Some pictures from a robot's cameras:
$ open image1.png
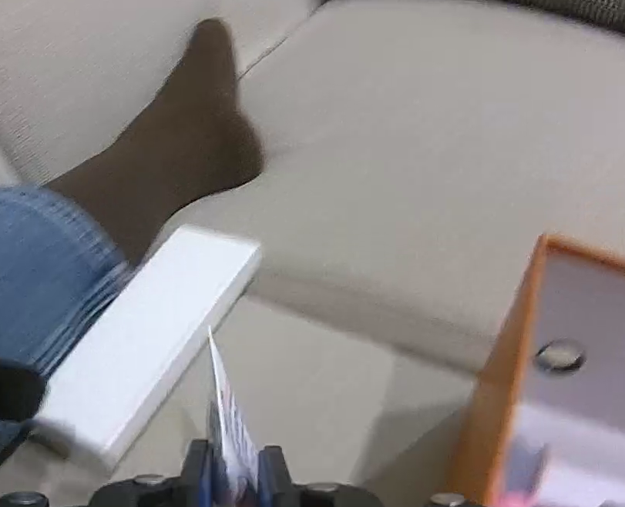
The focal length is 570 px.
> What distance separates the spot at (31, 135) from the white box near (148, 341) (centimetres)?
Around 21.6 cm, point to point.
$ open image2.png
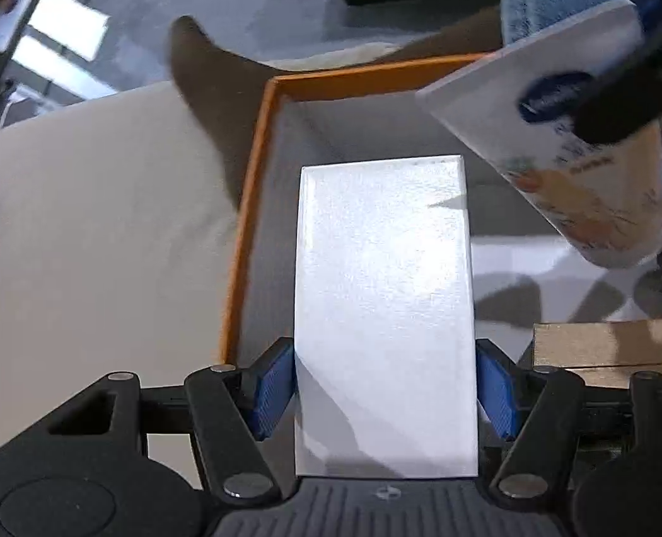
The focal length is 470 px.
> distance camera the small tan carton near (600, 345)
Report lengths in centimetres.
It's 15.7 cm away.
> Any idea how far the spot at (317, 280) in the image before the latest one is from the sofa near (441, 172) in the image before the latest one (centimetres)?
It comes to 15.5 cm.
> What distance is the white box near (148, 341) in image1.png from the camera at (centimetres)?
It's 30.3 cm away.
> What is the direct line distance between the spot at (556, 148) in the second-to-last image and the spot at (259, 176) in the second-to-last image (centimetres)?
That's roughly 26.8 cm.
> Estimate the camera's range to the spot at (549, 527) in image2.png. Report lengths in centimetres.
Roughly 5.0 cm from the viewpoint.
